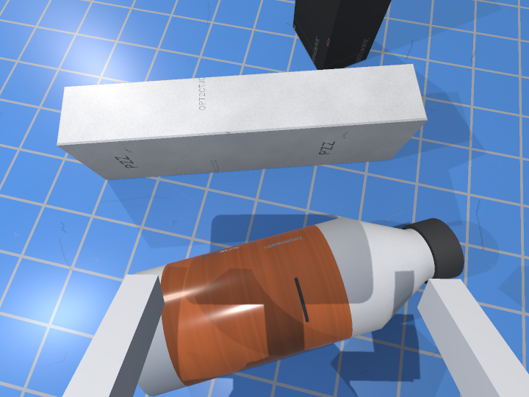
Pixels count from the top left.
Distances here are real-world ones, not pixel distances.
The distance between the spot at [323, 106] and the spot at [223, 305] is 103 millimetres.
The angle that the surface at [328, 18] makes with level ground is 90°.
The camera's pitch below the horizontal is 73°.
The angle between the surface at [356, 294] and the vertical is 71°.
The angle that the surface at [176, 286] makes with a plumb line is 60°.
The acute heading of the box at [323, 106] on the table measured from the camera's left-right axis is 4°.
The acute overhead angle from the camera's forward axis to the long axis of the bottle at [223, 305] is 76°.
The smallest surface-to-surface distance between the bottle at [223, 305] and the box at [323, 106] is 41 millimetres.
